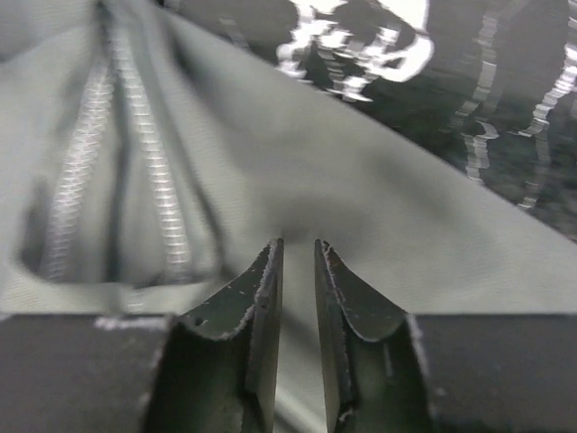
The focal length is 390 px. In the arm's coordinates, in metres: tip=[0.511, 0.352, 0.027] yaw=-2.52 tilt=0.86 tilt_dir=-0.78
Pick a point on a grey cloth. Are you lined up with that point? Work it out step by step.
Grey cloth: at (285, 162)
Going straight down, the gripper lands at: (297, 249)
Gap right in the image: about -0.004 m
Gap up in the image: about 0.032 m
Image right, in the arm's axes = (cos(yaw), sin(yaw)) = (cos(-2.52), sin(-2.52)) = (-0.813, -0.582)
Image up, in the arm's axes = (-sin(yaw), cos(yaw)) = (0.582, -0.813)
Move = gap right * image right + gap up * image up = -0.004 * (-0.813, -0.582) + 0.032 * (0.582, -0.813) = (0.022, -0.024) m
Target = tip + move = (0.511, 0.352) + (0.022, -0.024) = (0.533, 0.328) m
Length of the move = sqrt(0.022^2 + (-0.024)^2) = 0.033 m
Lined up (within 0.02 m)? 0.033 >= 0.02, so no
